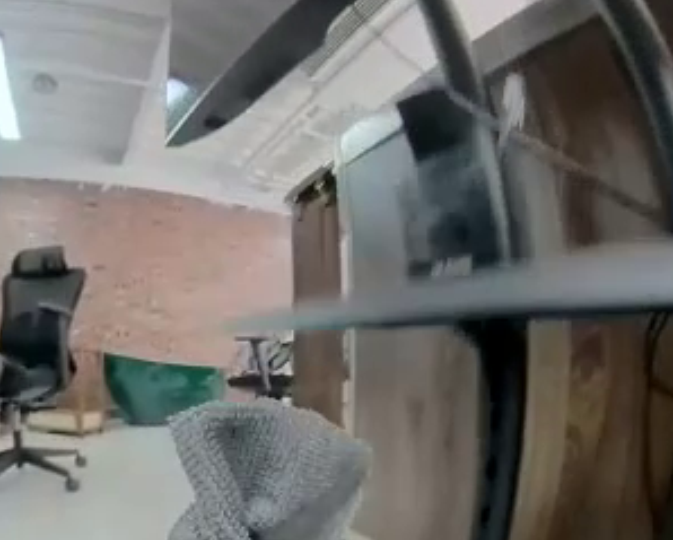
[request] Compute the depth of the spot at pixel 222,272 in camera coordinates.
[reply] In this image, the depth of the spot at pixel 222,272 is roughly 446 centimeters.
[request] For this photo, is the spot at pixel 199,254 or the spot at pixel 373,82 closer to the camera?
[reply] In this photo, of the spot at pixel 199,254 and the spot at pixel 373,82, the one closer to the camera is the spot at pixel 373,82.
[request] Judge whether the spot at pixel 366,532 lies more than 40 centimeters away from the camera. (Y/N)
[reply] Y
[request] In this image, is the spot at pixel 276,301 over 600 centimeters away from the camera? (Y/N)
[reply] N
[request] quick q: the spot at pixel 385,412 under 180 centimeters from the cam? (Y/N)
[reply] Y
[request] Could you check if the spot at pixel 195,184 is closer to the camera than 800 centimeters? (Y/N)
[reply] Y
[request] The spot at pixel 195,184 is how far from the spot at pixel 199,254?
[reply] The segment joining the spot at pixel 199,254 and the spot at pixel 195,184 has a length of 100 centimeters.
